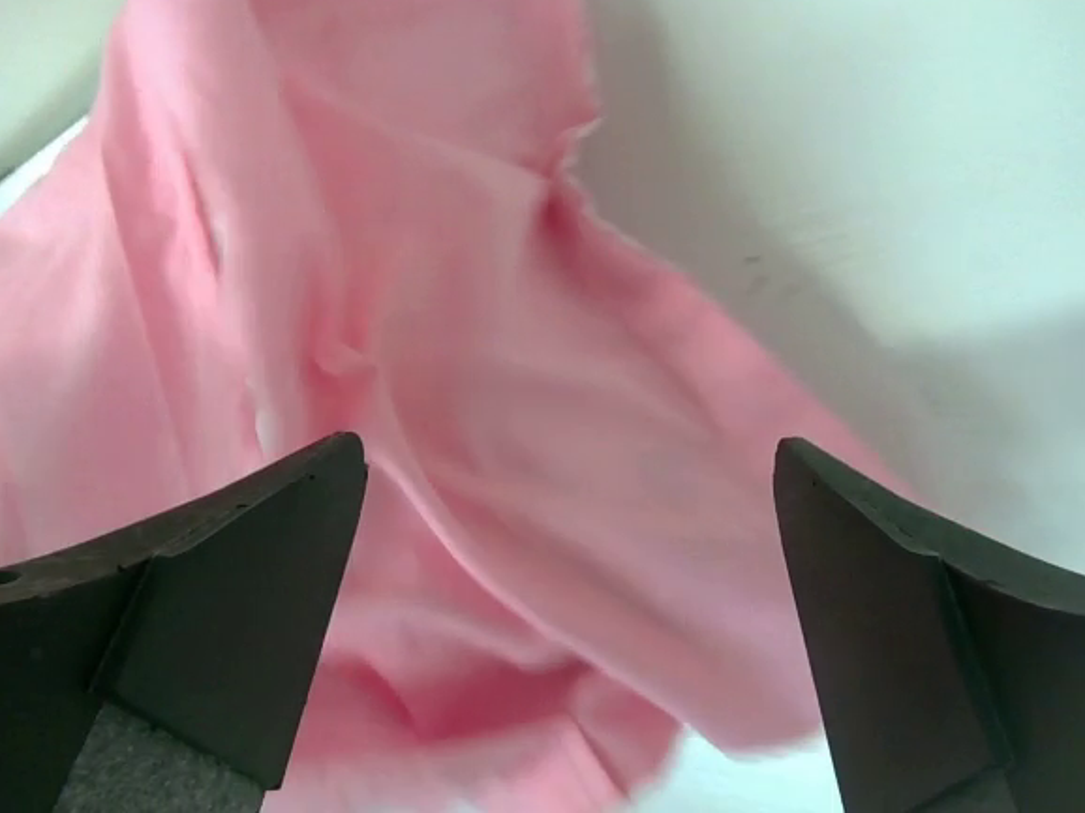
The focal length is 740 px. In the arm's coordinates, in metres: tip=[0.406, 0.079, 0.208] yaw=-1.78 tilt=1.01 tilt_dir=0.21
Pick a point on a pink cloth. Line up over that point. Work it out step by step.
Pink cloth: at (487, 477)
Going straight down, the gripper lands at: (788, 416)
Gap right in the image ≈ -0.080 m
Gap up in the image ≈ -0.019 m
Image right, in the arm's axes = (cos(yaw), sin(yaw)) = (cos(-1.78), sin(-1.78)) = (-0.208, -0.978)
Image up, in the arm's axes = (-sin(yaw), cos(yaw)) = (0.978, -0.208)
Move = gap right × image right + gap up × image up = -0.080 × (-0.208, -0.978) + (-0.019) × (0.978, -0.208) = (-0.002, 0.082) m
Target = tip + move = (0.406, 0.079) + (-0.002, 0.082) = (0.404, 0.161) m
Distance to move = √((-0.002)² + 0.082²) = 0.082 m
Already lined up (within 0.02 m)? 0.082 ≥ 0.02, so no
